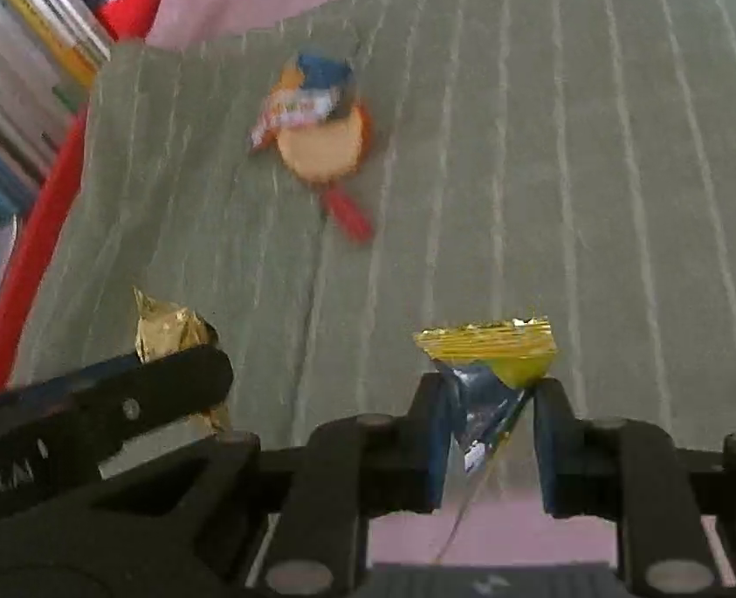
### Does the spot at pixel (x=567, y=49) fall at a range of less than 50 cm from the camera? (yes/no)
Yes.

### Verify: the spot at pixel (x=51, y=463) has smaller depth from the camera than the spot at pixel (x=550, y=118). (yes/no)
Yes.

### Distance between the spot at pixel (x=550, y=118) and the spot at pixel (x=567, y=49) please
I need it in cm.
4.8 cm.

